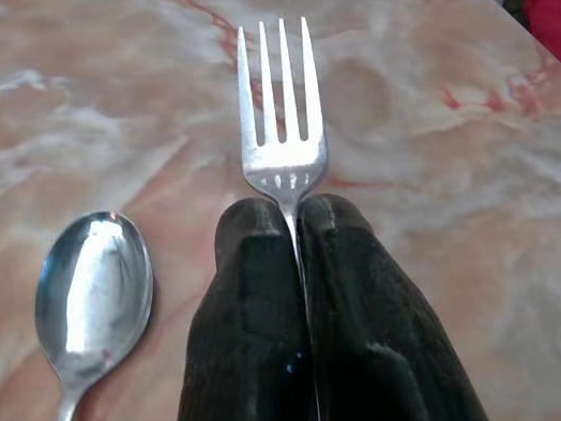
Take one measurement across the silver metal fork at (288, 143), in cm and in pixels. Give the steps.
Real size ≈ 2.5 cm
Endpoints: (241, 146), (325, 142)
Size in the image = √((325 - 241)² + (146 - 142)²) = 84 px
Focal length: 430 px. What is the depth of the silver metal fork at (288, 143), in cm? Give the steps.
Depth = focal length · real size / size in the image = 430 · 2.5 / 84 = 12.8 cm
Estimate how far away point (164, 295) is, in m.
0.164
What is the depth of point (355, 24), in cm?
30.0
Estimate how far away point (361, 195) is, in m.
0.197
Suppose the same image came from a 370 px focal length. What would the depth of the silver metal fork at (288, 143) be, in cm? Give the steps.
Depth = focal length · real size / size in the image = 370 · 2.5 / 84 = 11.0 cm
